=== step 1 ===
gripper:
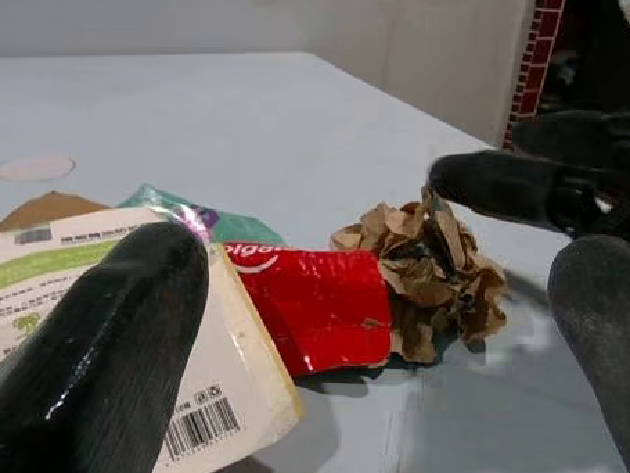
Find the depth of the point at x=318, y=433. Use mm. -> 206
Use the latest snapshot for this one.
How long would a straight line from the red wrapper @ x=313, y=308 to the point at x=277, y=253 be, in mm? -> 30
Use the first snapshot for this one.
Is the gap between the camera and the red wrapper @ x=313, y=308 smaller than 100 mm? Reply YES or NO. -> NO
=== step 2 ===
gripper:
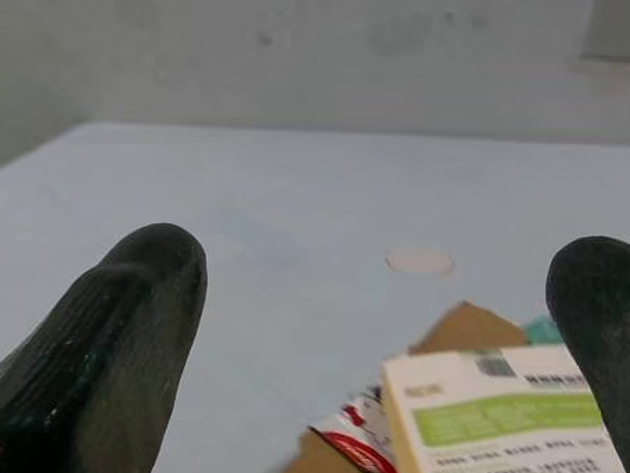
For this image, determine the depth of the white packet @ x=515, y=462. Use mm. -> 178
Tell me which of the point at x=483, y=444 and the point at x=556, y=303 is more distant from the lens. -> point at x=483, y=444
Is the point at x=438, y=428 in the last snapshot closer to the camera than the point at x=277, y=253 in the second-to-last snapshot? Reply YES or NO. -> YES
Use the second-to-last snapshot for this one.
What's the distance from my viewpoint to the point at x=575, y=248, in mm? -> 96
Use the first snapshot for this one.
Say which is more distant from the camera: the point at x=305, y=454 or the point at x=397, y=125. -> point at x=397, y=125
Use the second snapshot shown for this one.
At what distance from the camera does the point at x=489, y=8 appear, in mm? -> 777
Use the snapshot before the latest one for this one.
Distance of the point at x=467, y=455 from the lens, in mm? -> 200
